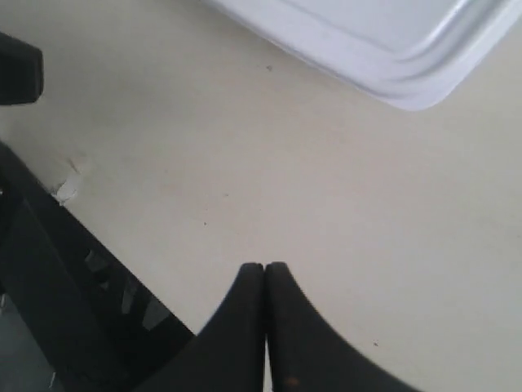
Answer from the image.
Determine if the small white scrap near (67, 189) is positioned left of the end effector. yep
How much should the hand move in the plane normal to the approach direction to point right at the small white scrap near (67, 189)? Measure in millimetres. Move 183 millimetres left and 69 millimetres down.
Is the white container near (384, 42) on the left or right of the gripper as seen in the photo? Right, no doubt.
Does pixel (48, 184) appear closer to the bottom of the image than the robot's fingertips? Nope.
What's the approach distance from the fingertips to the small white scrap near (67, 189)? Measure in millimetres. 261 millimetres more.
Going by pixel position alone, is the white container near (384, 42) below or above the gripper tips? The white container near (384, 42) appears above the gripper tips in the photo.
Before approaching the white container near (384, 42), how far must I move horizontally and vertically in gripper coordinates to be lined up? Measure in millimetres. It's 49 millimetres right and 69 millimetres up in the gripper's frame.
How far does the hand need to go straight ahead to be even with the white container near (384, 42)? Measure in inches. 2.7 inches.
